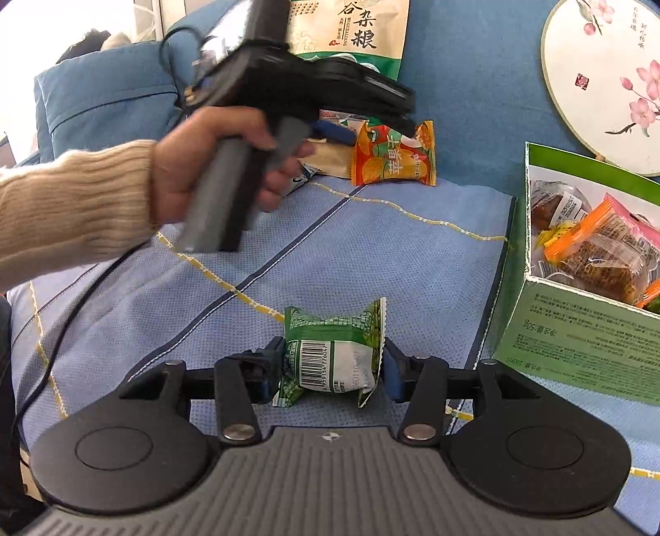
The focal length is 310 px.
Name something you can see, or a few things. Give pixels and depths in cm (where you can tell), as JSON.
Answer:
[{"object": "green snack packet", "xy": [330, 355], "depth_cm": 11.8}, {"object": "open green box", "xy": [578, 342], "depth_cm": 11.0}, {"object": "round flowered fan", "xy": [606, 83]}, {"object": "blue cushion", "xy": [103, 99], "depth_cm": 38.2}]

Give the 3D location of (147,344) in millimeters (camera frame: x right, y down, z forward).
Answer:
(-123, 48, 172)

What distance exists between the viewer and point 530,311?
118 millimetres

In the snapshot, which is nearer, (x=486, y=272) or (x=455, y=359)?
(x=455, y=359)

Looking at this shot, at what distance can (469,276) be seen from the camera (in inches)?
8.01

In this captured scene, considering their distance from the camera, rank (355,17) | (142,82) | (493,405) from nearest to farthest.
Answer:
(493,405)
(355,17)
(142,82)

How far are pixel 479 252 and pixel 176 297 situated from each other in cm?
23.2

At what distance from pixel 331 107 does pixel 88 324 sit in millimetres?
245

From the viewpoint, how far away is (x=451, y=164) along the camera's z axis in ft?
1.045

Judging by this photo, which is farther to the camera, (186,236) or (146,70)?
(146,70)

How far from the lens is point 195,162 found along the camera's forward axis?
16.2cm

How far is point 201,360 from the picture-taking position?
162 mm

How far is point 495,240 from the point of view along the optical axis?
230 mm

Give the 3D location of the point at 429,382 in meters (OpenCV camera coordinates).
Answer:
(0.026, 0.031, 0.078)

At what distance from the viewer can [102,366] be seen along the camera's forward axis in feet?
0.513

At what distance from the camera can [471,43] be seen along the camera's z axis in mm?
245

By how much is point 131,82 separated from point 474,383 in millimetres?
687

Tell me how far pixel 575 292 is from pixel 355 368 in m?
0.098
